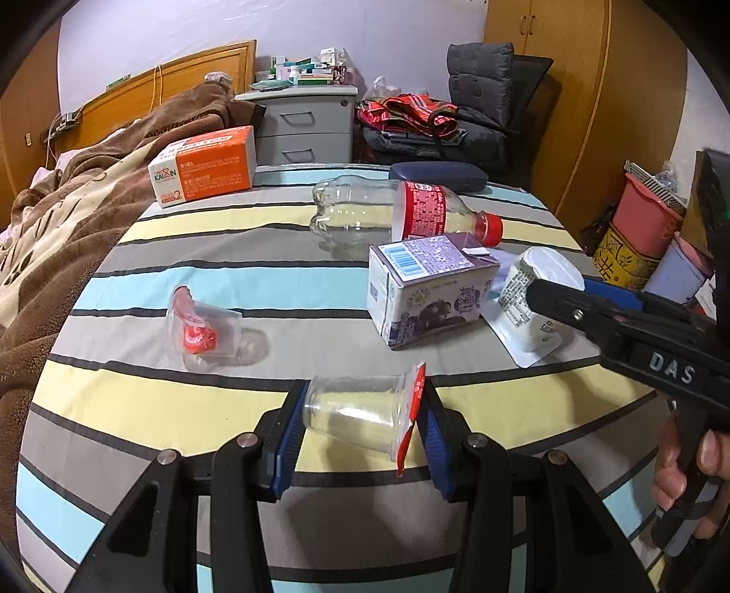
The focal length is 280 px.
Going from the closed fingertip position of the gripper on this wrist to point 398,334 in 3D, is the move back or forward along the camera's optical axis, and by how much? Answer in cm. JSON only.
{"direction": "forward", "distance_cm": 2.8}

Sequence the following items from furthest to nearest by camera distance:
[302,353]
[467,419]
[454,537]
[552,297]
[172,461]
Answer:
[302,353] > [467,419] > [552,297] > [454,537] > [172,461]

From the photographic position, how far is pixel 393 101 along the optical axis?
22.32 inches

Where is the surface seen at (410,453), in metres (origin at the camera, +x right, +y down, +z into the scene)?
(0.025, 0.070, 0.129)

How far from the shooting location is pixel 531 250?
6.14 inches

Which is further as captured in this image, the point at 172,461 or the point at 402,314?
the point at 402,314

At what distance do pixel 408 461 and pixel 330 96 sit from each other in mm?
949

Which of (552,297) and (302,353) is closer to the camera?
(552,297)

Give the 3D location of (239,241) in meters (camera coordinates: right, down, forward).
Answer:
(-0.109, -0.066, 0.230)

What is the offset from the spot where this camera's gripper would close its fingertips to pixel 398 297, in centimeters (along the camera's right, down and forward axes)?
(1.9, -4.3, 0.7)

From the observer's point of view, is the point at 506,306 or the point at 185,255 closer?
the point at 506,306

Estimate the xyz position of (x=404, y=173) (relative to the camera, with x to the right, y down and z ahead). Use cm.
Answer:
(5.1, -16.7, 29.9)

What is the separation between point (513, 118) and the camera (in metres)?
0.57

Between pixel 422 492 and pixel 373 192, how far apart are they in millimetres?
195

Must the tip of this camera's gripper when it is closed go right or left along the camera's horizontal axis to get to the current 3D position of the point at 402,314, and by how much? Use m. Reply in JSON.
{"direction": "right", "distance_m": 0.022}

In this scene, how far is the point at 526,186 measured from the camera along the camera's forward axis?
0.76m

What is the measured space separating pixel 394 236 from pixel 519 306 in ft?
0.33

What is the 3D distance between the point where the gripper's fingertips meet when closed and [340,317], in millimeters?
63

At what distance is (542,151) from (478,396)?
92.5cm

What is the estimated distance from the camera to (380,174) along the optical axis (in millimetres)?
339

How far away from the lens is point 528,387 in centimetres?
15.6

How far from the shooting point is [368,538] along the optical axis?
0.10 meters

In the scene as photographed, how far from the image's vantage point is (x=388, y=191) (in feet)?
0.64

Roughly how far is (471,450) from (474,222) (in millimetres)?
191

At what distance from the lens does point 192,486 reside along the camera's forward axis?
0.06 m

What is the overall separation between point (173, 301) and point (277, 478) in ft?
0.38

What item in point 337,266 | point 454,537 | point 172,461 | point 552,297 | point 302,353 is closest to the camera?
point 172,461
